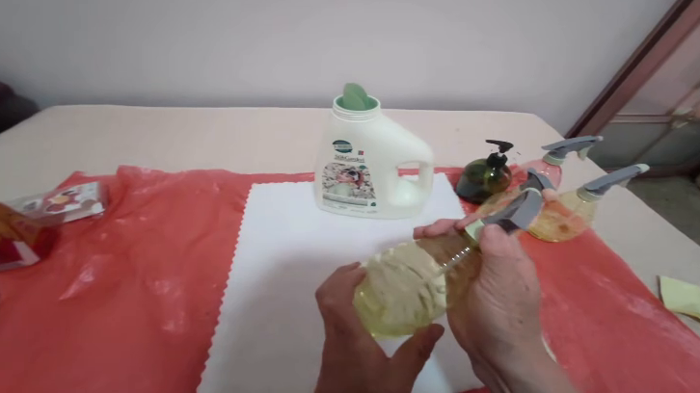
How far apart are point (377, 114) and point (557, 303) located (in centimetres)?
41.2

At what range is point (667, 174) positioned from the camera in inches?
52.86

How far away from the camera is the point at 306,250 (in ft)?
1.582

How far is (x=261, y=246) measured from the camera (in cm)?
48.4

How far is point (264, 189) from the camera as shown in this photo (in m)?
0.564

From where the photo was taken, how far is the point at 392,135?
1.221ft

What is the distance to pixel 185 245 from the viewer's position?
47.6cm

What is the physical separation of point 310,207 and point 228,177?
0.579ft

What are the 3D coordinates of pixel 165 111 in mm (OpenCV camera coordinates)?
(-388, -239, 631)

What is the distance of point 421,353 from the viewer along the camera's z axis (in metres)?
0.260

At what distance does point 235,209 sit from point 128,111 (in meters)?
0.399

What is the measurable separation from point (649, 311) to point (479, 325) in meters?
0.377

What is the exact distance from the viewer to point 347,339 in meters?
0.248

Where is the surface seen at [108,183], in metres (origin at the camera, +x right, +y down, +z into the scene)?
(-0.404, -0.035, 0.544)

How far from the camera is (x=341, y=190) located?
46.3 cm

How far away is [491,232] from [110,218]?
536 millimetres

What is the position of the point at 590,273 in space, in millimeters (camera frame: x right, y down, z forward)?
(354, 148, 468)

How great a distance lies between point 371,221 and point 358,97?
0.923 feet
